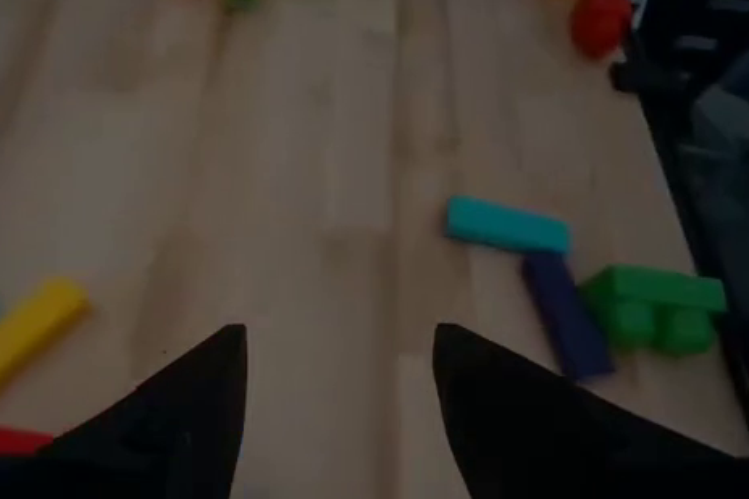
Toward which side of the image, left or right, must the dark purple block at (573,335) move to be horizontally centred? Left.
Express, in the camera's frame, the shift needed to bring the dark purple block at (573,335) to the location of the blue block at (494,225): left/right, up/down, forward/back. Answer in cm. Left 3.2cm; up 6.2cm; forward 3.1cm.
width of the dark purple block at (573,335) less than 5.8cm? Yep.
